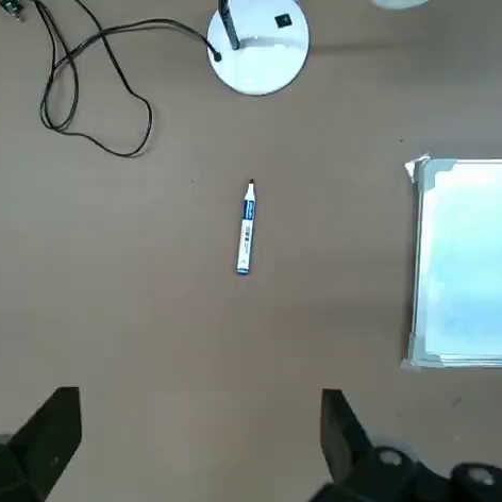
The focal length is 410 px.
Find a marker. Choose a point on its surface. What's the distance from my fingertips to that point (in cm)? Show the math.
Where the fingertips would meet: pixel (203, 395), depth ≈ 15.6 cm
Marker: pixel (245, 229), depth ≈ 58.9 cm
Forward = object depth - fingertip depth = 58.9 - 15.6 = 43.3 cm
Right of the fingertips ≈ 3.7 cm
Down from the fingertips ≈ -9.6 cm
Total distance = √(forward² + right² + down²) = √(43.3² + 3.7² + (-9.6)²) = 44.5 cm
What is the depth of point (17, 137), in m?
0.601
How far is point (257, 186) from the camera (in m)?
0.591
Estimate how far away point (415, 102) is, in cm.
56.6
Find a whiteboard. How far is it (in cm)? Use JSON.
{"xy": [496, 260], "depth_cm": 57.7}
